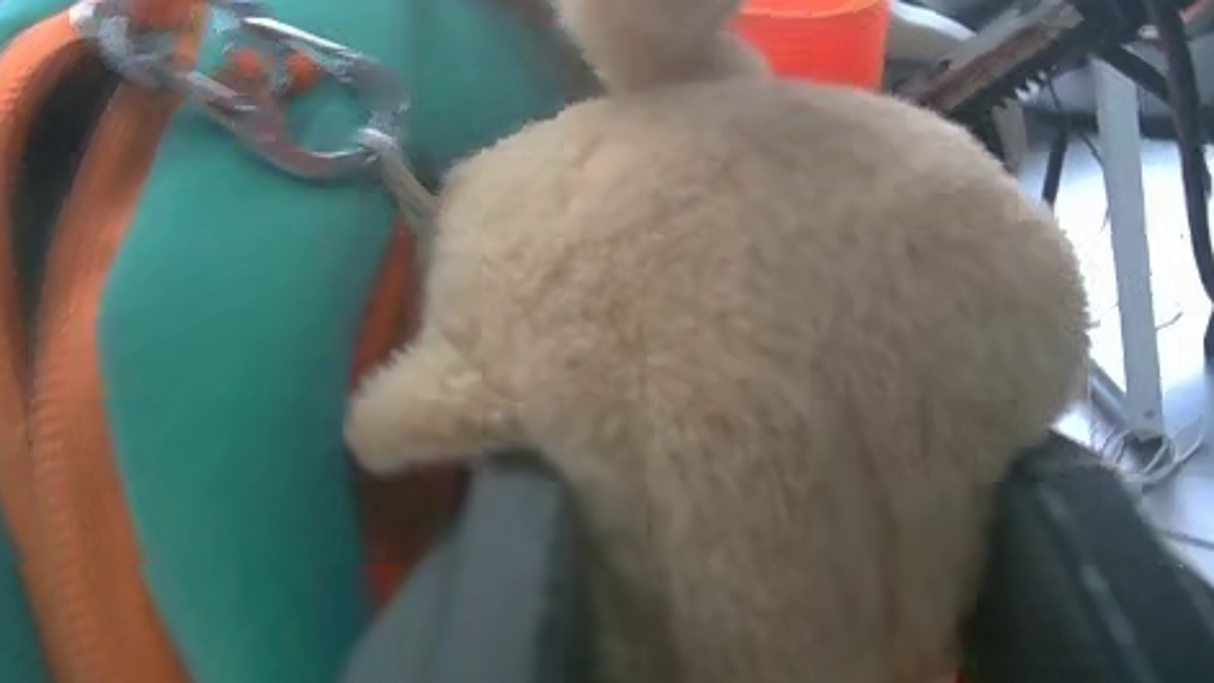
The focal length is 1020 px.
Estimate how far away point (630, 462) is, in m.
0.079
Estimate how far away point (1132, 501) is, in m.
0.074
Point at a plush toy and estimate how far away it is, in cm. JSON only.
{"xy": [777, 411], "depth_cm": 7.7}
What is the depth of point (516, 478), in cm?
8.1
